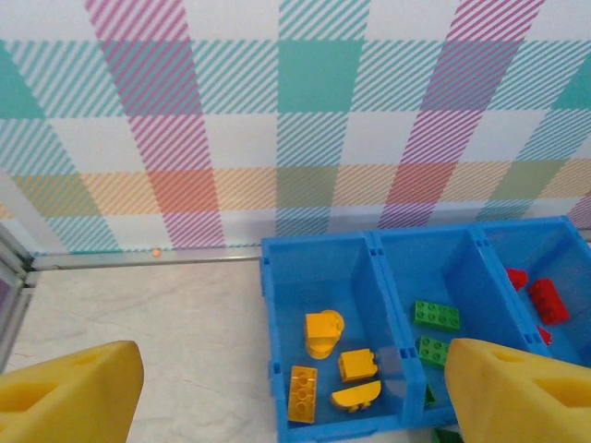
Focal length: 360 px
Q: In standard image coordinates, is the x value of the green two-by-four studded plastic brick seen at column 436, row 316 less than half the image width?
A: no
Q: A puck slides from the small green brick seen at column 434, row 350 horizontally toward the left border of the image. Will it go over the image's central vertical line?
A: yes
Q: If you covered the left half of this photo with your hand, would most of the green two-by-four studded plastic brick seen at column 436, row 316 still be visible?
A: yes
